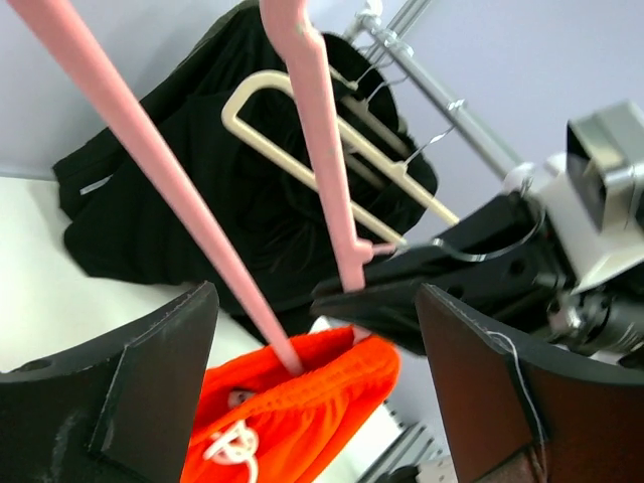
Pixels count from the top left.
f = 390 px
Estimate how far from the lens the shorts located at (303, 404) is. Use a full sentence. -> The distance from the camera to the shorts located at (303, 404) is 31 centimetres.
For point (184, 39) and point (399, 441), whose distance to the camera is larger? Use a full sentence. -> Of point (184, 39) and point (399, 441), the one with the larger depth is point (399, 441).
Which sits closer to the camera, point (417, 333) or point (490, 26), in this frame? Use a full sentence. -> From the camera's viewpoint, the closer of point (417, 333) and point (490, 26) is point (417, 333).
What's the z-distance of point (160, 346) from the camera? Use a full sentence. -> Point (160, 346) sits 10 centimetres from the camera.
